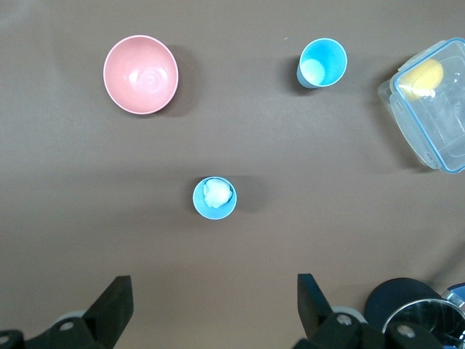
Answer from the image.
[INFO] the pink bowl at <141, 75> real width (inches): 5.2
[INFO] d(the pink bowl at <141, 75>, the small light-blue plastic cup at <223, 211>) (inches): 11.8
